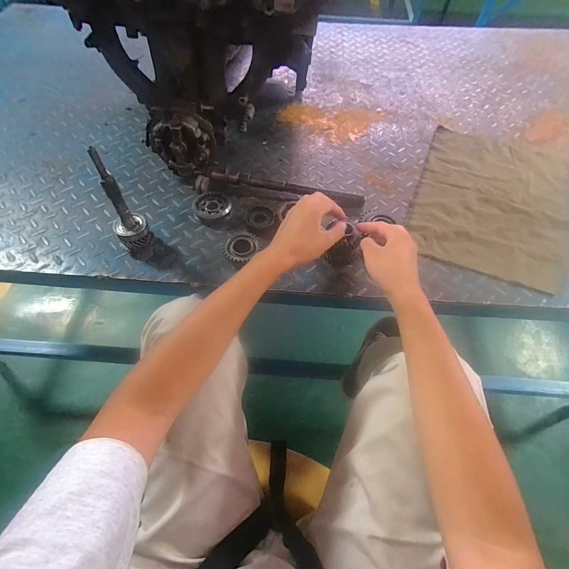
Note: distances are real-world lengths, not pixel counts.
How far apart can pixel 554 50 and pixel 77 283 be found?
140.6 centimetres

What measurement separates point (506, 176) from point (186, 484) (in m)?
0.79

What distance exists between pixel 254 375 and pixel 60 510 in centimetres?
88.9

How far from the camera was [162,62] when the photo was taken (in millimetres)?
564

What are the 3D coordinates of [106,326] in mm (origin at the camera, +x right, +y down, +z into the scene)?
(-771, 183, 1272)

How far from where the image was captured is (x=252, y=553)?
0.37 m

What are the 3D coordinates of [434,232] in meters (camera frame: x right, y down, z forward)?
(0.273, -0.093, 0.563)

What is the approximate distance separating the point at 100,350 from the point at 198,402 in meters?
0.85

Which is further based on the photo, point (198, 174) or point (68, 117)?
point (68, 117)

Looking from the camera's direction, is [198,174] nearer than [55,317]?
Yes

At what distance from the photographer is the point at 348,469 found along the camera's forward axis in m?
0.40

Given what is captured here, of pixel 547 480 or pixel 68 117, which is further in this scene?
pixel 547 480

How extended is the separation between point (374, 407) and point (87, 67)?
1.11 meters

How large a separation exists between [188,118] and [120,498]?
551 mm

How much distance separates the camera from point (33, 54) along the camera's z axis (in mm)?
885

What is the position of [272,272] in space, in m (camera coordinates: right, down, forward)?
(-0.016, -0.014, 0.382)

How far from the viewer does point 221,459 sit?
369 mm

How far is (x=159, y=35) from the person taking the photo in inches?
20.35

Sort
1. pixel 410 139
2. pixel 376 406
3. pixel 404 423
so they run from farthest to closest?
pixel 410 139, pixel 376 406, pixel 404 423

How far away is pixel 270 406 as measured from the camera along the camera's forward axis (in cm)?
105.2

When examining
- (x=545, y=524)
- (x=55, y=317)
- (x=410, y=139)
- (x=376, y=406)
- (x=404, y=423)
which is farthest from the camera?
(x=55, y=317)

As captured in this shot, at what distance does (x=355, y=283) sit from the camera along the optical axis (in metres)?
0.51

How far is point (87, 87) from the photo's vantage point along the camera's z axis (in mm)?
825
